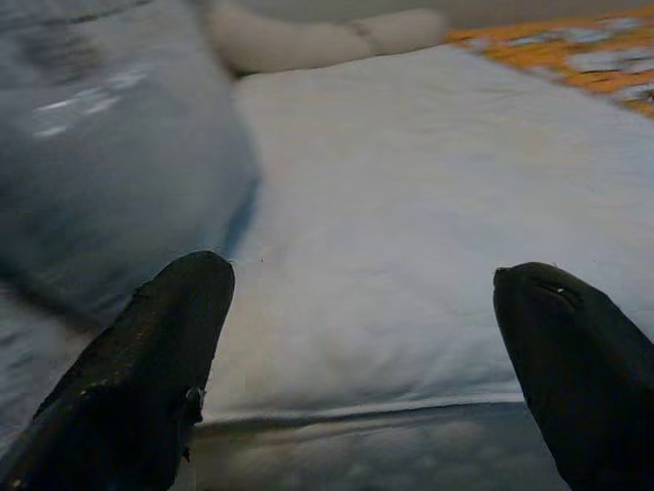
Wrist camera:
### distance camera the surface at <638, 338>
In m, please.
0.067 metres

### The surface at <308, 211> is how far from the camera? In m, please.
0.550 metres

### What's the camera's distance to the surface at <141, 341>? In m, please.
0.065 metres

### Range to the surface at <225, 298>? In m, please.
0.099 metres

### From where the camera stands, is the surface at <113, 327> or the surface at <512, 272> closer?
the surface at <113, 327>

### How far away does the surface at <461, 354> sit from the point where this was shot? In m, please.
0.402 metres

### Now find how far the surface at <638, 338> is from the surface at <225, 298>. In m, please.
0.080 metres

